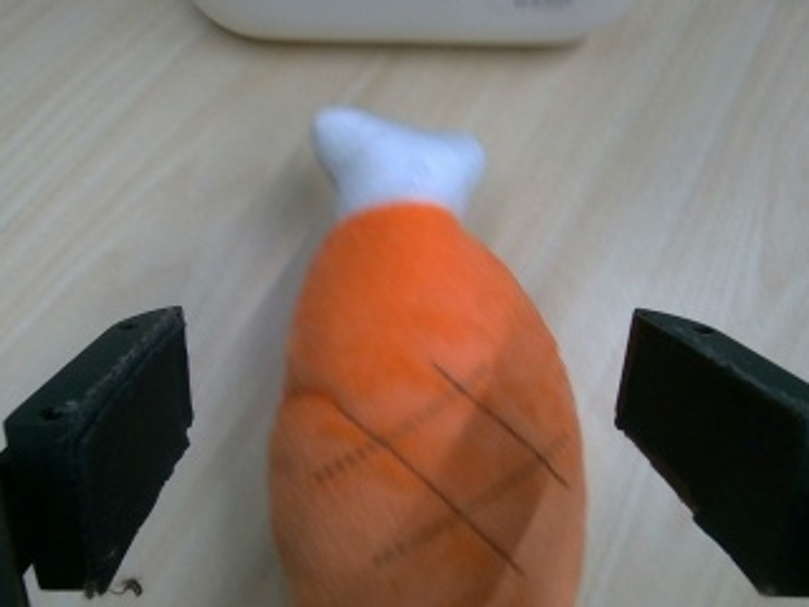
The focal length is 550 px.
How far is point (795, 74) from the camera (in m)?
0.210
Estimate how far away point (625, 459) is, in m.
0.164
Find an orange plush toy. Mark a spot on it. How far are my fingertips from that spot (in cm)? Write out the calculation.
Where the fingertips would meet: at (403, 340), depth ≈ 11.4 cm
Orange plush toy: at (428, 491), depth ≈ 11.0 cm
Forward = object depth − fingertip depth = 11.0 − 11.4 = -0.4 cm
Right of the fingertips ≈ 0.5 cm
Down from the fingertips ≈ 3.0 cm
Distance = √(forward² + right² + down²) = √((-0.4)² + 0.5² + 3.0²) = 3.1 cm
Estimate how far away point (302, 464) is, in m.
0.116
